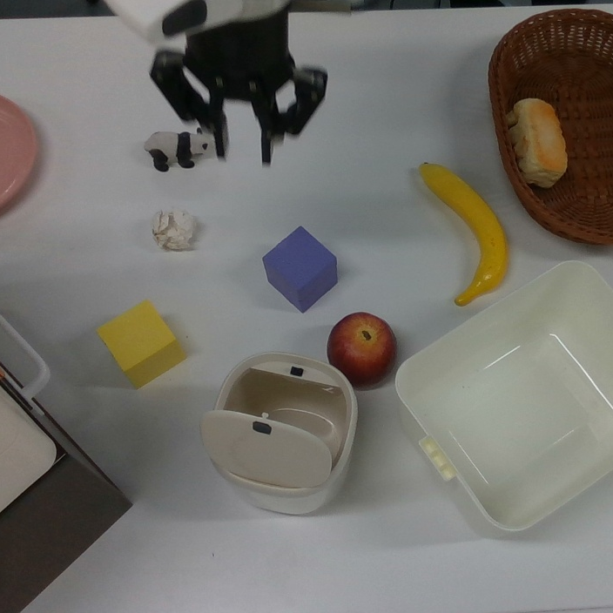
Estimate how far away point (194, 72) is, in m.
0.594
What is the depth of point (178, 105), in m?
0.624
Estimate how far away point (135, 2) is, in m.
0.471
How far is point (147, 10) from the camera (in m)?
0.469
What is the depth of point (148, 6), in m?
0.469
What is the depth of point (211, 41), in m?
0.534
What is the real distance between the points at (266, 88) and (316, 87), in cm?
3.9
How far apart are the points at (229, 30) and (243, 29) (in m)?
0.009
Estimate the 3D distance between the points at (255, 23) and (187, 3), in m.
0.060
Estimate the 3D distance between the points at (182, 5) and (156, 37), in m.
0.026
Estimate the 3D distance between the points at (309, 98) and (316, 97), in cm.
0.6
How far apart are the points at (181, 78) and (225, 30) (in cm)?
11.0
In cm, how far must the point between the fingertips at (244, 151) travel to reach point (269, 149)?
2.9
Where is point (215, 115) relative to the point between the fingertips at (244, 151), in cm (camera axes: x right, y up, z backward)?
-1.4, 1.9, 5.4
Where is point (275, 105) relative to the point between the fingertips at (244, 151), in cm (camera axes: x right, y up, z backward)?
3.3, 2.9, 4.2
